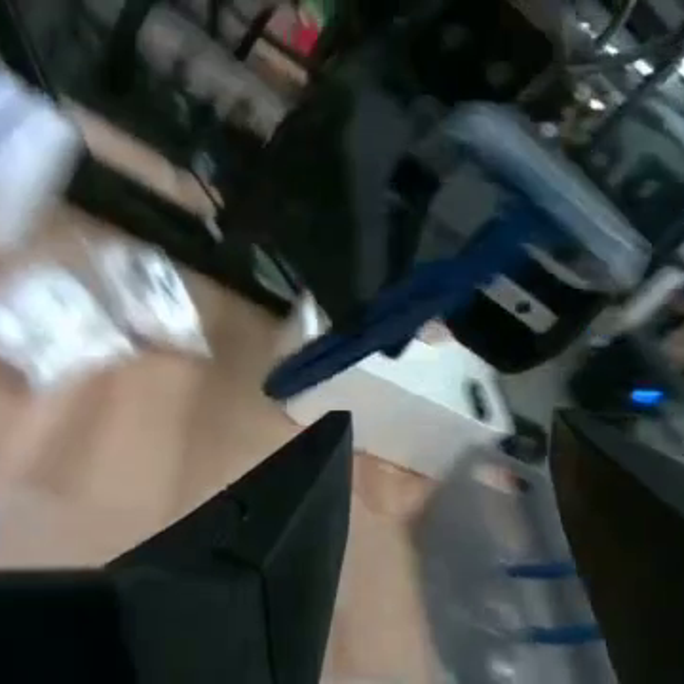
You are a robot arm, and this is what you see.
Current distance from fingertips to the white packet at (42, 323)? -> 34.3 cm, roughly.
